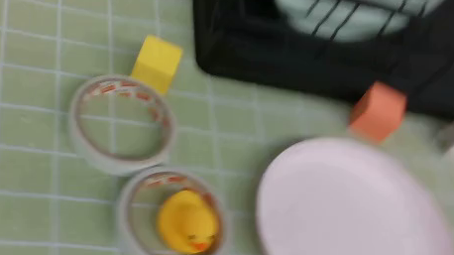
(1) Trimming one side off the image so that the plate at (344, 217) is cut out, which side goes, the right or left?
Solution: right
(2) To push the rubber duck away from the orange cube at (377, 116), which side of the rubber duck does my hand go on, left or right, from the camera's view?
Solution: right
(3) A point further along the ray from the rubber duck past the orange cube at (377, 116) lies on which side of the orange cube at (377, 116), left or right?
Solution: right
